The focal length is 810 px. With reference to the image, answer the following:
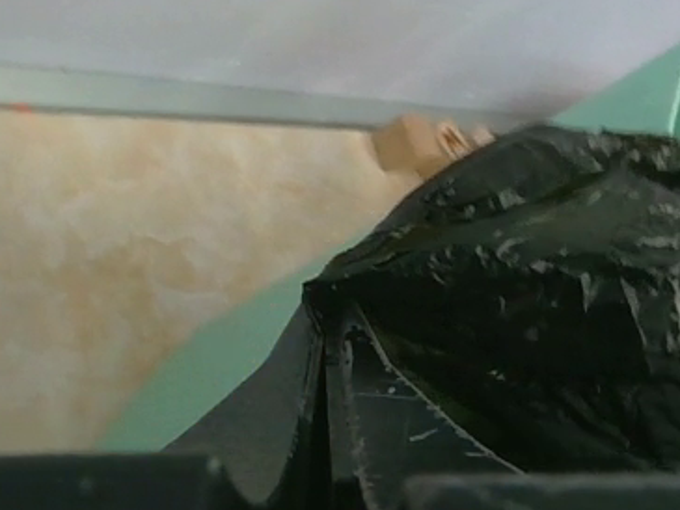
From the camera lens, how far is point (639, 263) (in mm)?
139

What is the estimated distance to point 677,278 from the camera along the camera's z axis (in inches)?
5.50

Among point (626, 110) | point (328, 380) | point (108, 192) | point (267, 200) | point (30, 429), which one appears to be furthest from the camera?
point (267, 200)

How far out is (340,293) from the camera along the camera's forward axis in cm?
14.1

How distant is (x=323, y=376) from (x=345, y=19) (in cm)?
38.8

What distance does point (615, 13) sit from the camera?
1.970ft

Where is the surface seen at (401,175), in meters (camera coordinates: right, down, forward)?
(0.042, -0.055, 0.555)

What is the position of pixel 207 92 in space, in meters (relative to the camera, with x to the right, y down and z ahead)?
(-0.077, -0.095, 0.464)

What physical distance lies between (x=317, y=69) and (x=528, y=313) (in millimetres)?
403

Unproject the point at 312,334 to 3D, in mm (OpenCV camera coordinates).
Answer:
(-4, 12, 124)

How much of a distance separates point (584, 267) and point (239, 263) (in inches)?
12.08

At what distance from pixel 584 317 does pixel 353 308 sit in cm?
3.9

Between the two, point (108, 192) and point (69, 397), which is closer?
point (69, 397)

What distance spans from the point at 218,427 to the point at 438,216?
73 mm

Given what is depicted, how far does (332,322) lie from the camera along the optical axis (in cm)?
13.1

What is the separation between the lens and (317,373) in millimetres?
107

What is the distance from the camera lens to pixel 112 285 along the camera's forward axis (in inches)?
14.51

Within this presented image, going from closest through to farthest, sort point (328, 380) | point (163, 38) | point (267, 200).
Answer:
point (328, 380) → point (163, 38) → point (267, 200)

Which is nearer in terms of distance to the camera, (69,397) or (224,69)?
(69,397)

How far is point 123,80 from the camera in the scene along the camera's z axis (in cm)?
42.0

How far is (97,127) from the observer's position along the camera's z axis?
39.2 cm

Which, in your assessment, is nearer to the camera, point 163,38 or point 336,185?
point 163,38

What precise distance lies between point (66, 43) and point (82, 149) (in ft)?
0.179
